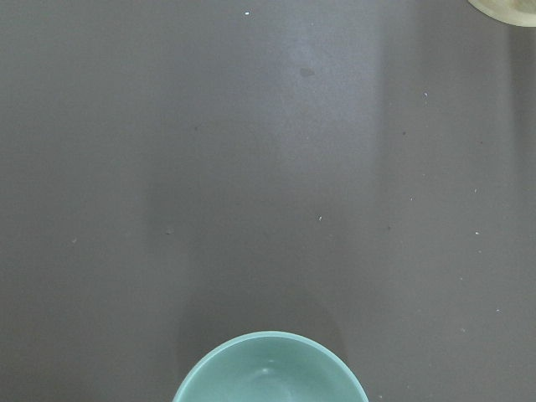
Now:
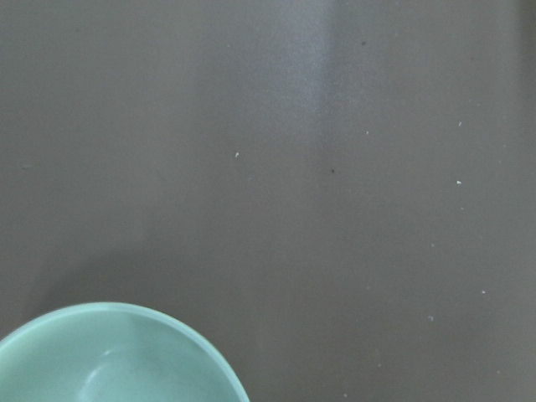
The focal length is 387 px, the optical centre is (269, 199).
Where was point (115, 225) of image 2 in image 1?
[237, 273]
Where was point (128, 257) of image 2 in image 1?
[249, 296]
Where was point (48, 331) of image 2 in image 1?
[226, 353]
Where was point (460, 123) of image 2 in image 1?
[475, 190]
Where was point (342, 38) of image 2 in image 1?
[389, 129]
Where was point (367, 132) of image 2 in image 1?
[411, 199]
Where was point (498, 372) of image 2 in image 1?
[511, 365]
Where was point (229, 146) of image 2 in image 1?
[314, 212]
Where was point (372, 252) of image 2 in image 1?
[420, 285]
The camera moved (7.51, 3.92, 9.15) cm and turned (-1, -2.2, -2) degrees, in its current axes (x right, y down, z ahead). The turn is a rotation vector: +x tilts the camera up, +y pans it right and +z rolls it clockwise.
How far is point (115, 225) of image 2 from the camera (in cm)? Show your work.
Same point in image 1: (237, 273)
Lens distortion: small
With the camera's turn undone = (237, 273) rotated by (1, 2.2, 2) degrees = (250, 265)
Disparity in x = 250 - 115 = 135 px
Pixels from centre = 250 - 269 = -19 px
Depth = (focal length * move right - pixels from centre * move ahead) / disparity = (387 * 7.51 - (-19) * 9.15) / 135 = (2906.37 - (-173.85)) / 135 = 3080.22 / 135 = 22.8 cm
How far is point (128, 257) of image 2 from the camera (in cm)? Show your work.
Same point in image 1: (249, 296)
Lens distortion: small
With the camera's turn undone = (249, 296) rotated by (1, 2.2, 2) degrees = (261, 288)
Disparity in x = 261 - 128 = 133 px
Pixels from centre = 261 - 269 = -8 px
Depth = (focal length * move right - pixels from centre * move ahead) / disparity = (387 * 7.51 - (-8) * 9.15) / 133 = (2906.37 - (-73.2)) / 133 = 2979.57 / 133 = 22.4 cm
